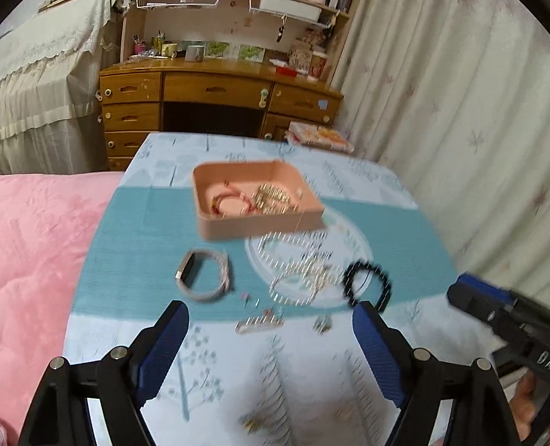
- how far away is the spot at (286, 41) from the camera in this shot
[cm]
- 119.0 cm
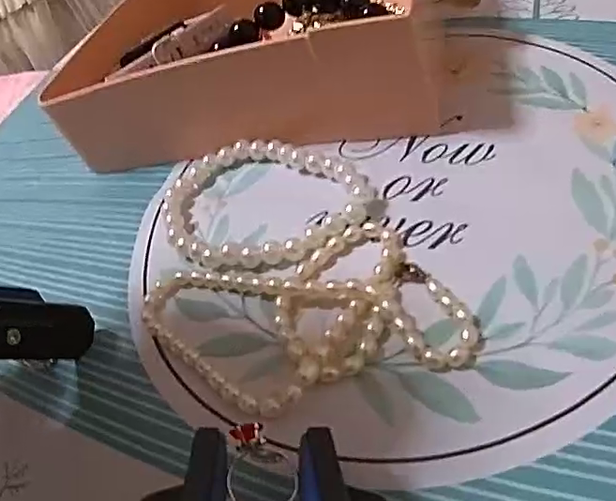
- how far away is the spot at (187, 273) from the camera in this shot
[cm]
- 19.2 cm
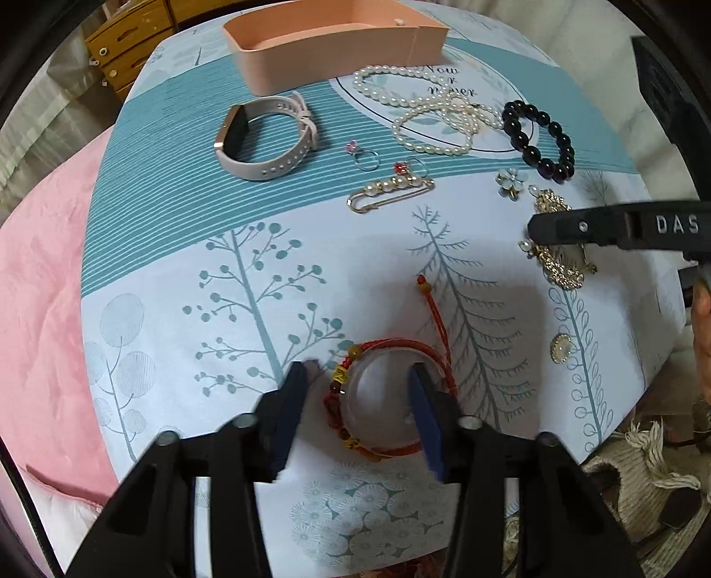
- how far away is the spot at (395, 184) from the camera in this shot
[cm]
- 14.3 cm
